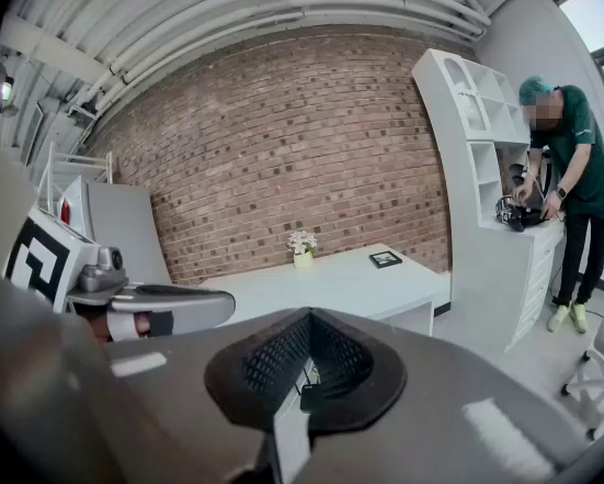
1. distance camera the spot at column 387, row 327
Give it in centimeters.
That's 7.2cm.
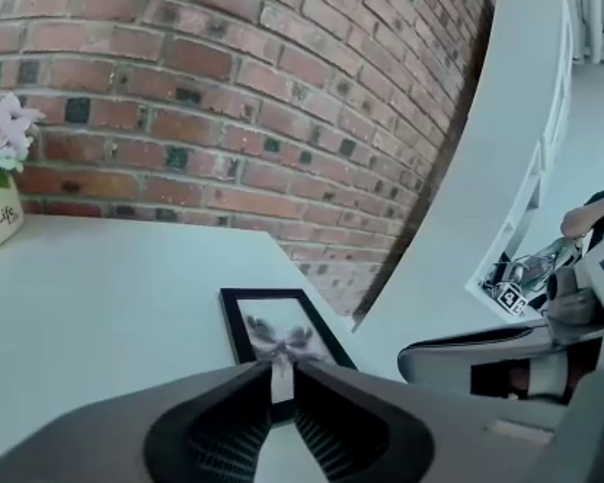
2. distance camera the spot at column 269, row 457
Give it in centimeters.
That's 10.8cm.
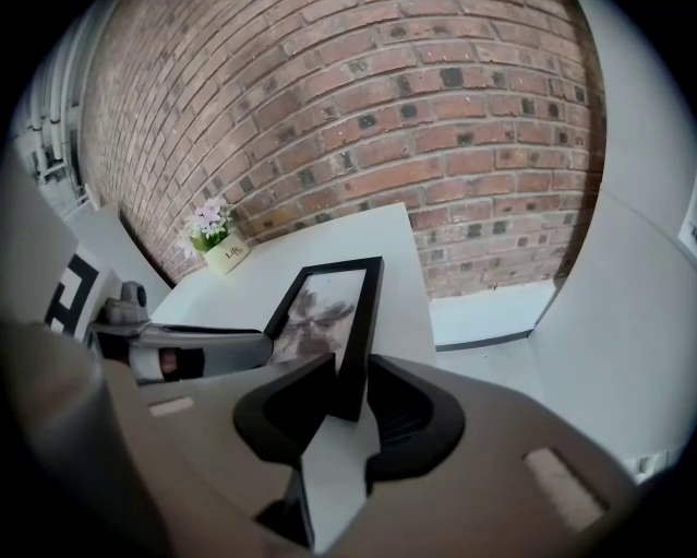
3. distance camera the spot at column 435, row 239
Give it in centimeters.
That's 39.5cm.
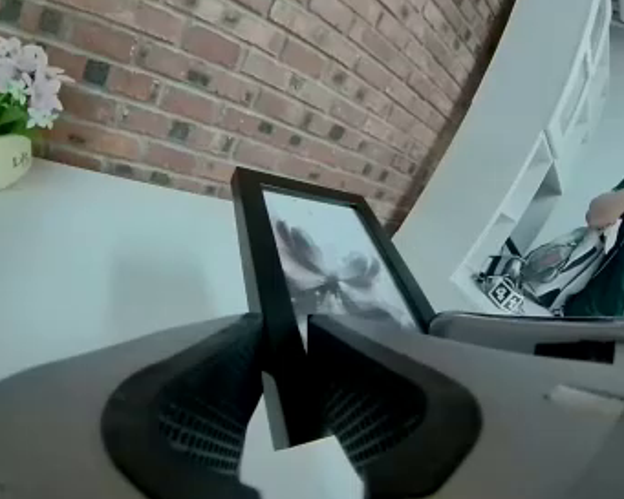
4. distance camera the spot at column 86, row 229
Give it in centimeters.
That's 29.9cm.
